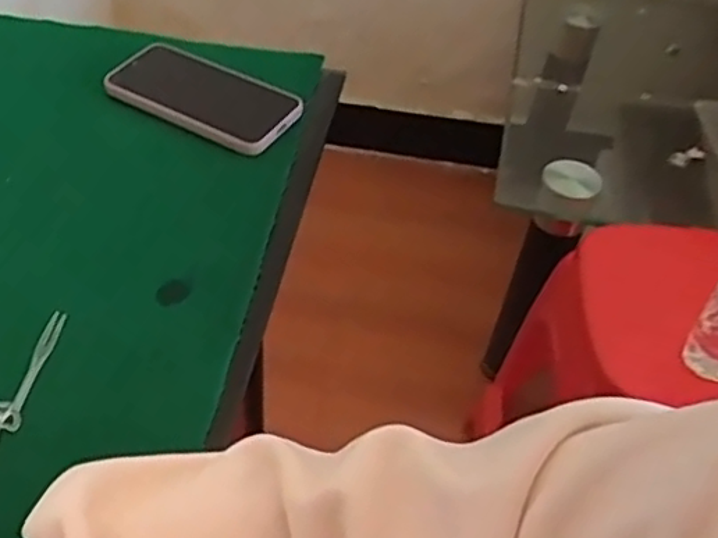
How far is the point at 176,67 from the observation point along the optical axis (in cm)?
67.4

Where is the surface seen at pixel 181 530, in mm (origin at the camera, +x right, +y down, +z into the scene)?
(-79, 117, 366)

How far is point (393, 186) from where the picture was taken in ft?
5.22

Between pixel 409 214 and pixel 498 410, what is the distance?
1.364ft

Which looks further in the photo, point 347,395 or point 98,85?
point 347,395

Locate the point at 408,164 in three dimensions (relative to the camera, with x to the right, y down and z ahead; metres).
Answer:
(0.097, -0.211, 1.692)

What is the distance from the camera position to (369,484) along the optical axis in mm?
348

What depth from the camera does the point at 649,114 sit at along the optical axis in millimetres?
1312

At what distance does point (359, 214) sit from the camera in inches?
59.68

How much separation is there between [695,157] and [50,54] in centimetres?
86.0

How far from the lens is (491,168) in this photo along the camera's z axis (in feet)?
5.77

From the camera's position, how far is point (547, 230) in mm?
1144

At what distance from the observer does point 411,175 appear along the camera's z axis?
164.9cm

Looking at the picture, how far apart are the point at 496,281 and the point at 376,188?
0.28 meters

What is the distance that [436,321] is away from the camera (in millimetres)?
1491

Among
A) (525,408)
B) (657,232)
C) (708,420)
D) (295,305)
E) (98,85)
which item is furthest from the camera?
(295,305)

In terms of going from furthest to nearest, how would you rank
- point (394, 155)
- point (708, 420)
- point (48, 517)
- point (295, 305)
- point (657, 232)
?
point (394, 155) > point (295, 305) > point (657, 232) > point (48, 517) > point (708, 420)

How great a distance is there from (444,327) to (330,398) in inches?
10.54

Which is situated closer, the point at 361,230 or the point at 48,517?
the point at 48,517

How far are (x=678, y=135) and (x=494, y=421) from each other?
21.22 inches

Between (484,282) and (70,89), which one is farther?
(484,282)

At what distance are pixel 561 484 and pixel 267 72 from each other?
0.48 metres

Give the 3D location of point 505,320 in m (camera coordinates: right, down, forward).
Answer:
(0.215, 0.076, 1.271)
